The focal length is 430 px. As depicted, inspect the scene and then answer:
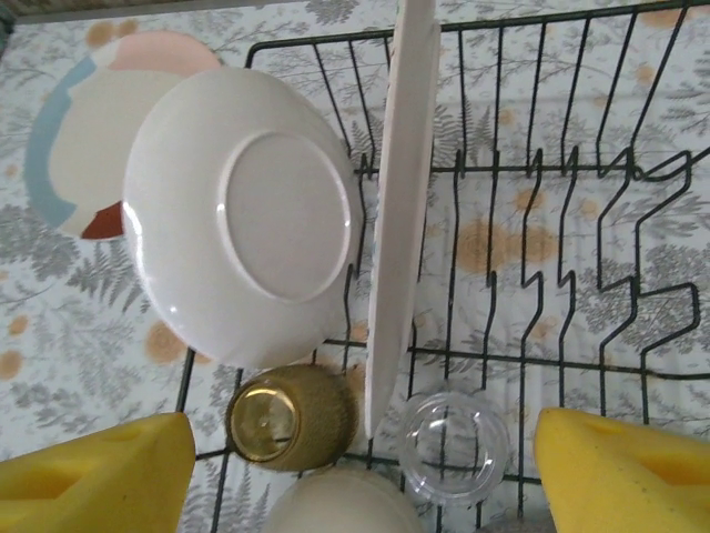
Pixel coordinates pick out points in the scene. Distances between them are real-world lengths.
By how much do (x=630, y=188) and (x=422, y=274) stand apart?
0.177 m

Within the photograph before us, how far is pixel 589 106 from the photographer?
0.365 metres

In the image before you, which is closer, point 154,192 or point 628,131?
point 154,192

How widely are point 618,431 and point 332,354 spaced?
0.948 ft

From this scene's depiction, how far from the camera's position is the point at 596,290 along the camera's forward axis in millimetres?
323

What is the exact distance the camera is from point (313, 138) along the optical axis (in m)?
0.296

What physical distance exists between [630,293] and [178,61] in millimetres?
505

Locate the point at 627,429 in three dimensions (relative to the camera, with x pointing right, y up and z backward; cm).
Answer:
(4.9, -3.0, -7.8)

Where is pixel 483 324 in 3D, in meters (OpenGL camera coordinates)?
(0.097, -0.045, -0.335)

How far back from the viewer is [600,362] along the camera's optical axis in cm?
30.5

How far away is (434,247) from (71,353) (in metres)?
0.358

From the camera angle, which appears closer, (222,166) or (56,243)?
(222,166)

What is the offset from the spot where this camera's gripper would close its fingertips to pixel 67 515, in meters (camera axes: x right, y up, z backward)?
(-0.040, 0.003, 0.036)

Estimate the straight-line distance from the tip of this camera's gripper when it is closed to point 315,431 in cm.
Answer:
16.9

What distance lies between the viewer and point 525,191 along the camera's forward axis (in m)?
0.357

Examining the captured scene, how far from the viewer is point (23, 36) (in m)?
0.568

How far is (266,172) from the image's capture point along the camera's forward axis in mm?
265

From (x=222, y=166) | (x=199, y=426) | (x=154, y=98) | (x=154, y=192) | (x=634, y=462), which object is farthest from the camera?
(x=154, y=98)

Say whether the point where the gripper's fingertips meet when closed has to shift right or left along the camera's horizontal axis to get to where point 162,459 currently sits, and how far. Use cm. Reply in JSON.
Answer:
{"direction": "left", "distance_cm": 3.8}

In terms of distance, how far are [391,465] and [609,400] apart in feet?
0.527

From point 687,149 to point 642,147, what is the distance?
1.22 inches

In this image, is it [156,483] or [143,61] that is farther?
[143,61]

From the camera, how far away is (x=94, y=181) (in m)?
0.459

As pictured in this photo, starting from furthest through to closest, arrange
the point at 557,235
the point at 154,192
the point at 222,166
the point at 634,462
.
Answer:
the point at 557,235 > the point at 222,166 > the point at 154,192 > the point at 634,462

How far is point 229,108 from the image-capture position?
0.813 feet

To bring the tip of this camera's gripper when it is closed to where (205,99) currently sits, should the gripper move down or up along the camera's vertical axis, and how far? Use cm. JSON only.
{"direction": "up", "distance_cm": 12.9}

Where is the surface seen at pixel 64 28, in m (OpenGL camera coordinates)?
(-0.379, 0.307, -0.553)
